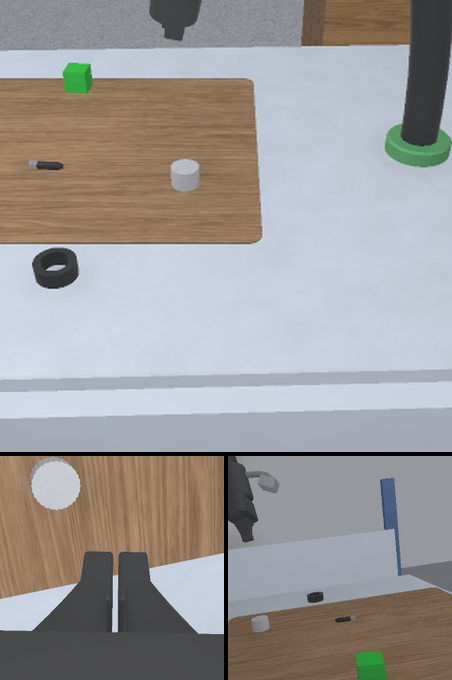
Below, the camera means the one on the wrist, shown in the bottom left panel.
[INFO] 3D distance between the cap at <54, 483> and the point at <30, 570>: 8.9 cm
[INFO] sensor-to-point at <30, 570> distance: 32.9 cm
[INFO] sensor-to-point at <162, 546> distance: 35.2 cm
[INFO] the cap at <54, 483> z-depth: 27.8 cm
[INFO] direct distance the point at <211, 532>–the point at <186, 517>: 3.2 cm
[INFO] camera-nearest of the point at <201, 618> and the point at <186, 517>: The point at <186, 517>
